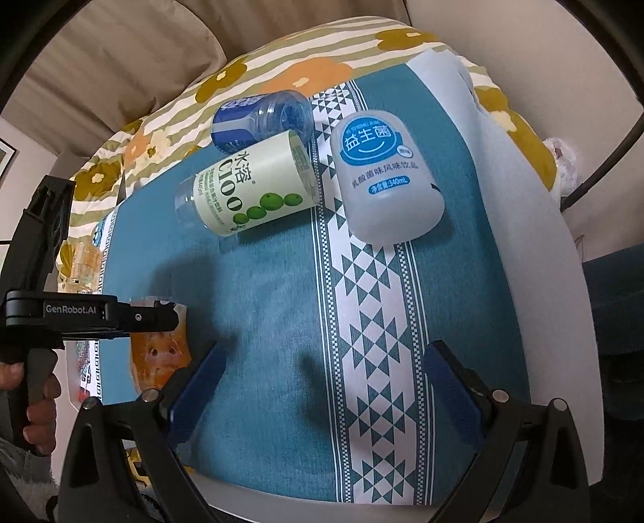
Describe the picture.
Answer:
A gripper is held over a cloth-covered table with several plastic cup-like containers lying on it, beside a striped, flowered fabric.
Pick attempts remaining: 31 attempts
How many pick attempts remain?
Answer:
31 attempts
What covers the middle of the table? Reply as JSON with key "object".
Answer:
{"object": "tablecloth"}
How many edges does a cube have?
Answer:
A cube has 12 edges.
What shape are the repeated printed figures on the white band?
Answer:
Mostly triangles
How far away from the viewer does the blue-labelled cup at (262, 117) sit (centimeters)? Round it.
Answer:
Close to 17 centimeters.
